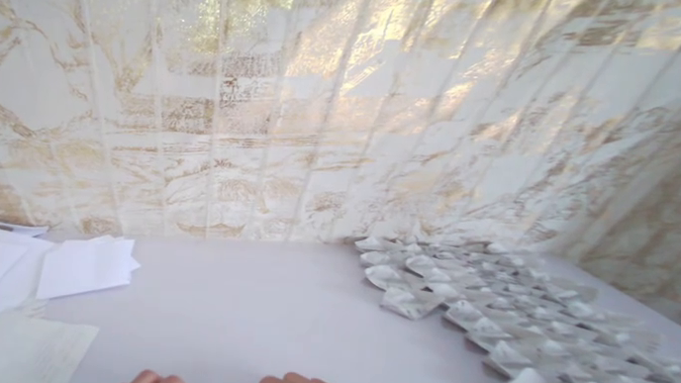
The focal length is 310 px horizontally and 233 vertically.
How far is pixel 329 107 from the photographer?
367 mm

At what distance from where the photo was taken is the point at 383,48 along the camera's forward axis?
33.9 cm

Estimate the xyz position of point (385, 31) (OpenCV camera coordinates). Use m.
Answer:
(0.044, -0.212, 0.326)

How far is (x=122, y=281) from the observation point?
34.1 centimetres

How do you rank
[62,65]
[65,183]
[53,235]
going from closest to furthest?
[62,65] → [65,183] → [53,235]

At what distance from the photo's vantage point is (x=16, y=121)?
0.801 feet

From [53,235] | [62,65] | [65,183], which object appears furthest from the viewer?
[53,235]

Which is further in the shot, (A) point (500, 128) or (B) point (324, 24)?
(A) point (500, 128)

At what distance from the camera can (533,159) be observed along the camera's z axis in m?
0.568

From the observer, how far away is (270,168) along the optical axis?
408mm

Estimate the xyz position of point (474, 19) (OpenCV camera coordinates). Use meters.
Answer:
(0.127, -0.232, 0.359)

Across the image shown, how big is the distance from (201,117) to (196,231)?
258 millimetres

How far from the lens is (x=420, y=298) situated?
48.7cm

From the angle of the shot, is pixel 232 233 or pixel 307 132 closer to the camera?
pixel 307 132

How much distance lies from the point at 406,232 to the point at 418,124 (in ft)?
0.871

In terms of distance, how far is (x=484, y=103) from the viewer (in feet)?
1.498

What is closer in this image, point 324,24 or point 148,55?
point 148,55

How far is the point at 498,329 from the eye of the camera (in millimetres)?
475

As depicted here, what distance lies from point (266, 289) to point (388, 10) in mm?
441

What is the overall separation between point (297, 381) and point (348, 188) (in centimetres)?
29.7

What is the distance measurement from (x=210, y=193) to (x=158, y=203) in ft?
0.265

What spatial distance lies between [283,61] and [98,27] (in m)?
0.188

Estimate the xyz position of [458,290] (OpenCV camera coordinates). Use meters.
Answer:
(0.142, 0.173, 0.526)
